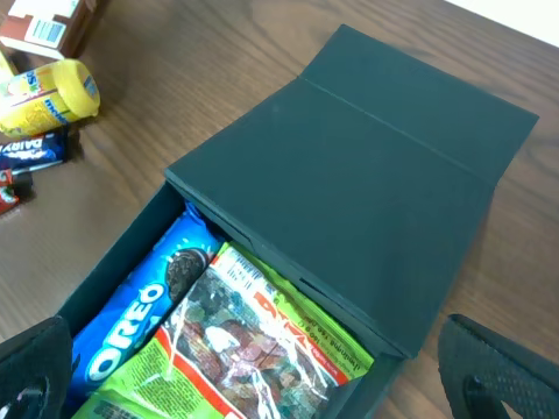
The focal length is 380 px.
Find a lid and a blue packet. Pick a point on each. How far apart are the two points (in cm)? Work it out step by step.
Lid: at (349, 175), depth: about 29.4 cm
Blue packet: at (108, 341), depth: about 27.8 cm
Difference in the image plane: about 22.1 cm
Depth difference = 29.4 - 27.8 = 1.6 cm
Straight-line distance = sqrt(difference in the image plane^2 + depth difference^2) = sqrt(22.1^2 + 1.6^2) = 22.2 cm
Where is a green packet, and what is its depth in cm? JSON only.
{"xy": [248, 355], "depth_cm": 27.8}
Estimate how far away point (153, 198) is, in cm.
27.0
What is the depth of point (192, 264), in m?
0.293
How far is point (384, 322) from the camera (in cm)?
22.2
